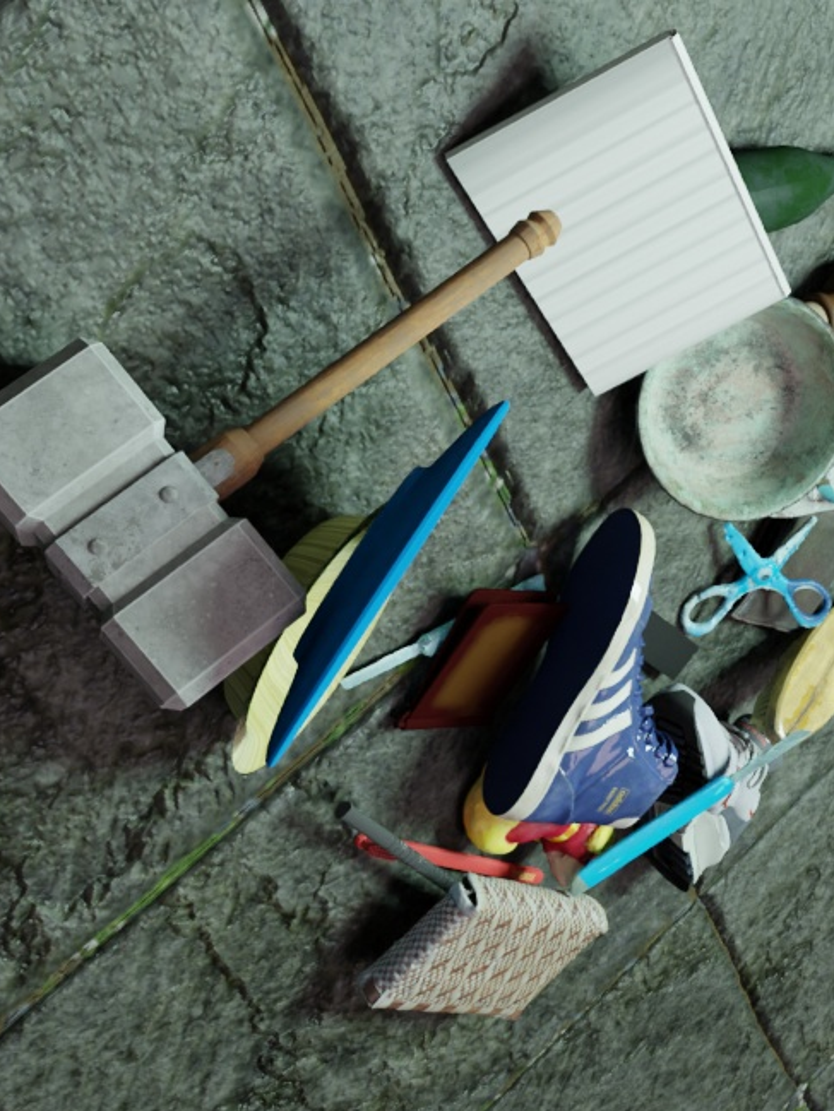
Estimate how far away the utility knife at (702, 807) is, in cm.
118.9
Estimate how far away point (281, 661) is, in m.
0.887
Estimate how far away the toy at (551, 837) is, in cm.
117.9
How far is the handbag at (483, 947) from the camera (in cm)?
118.1
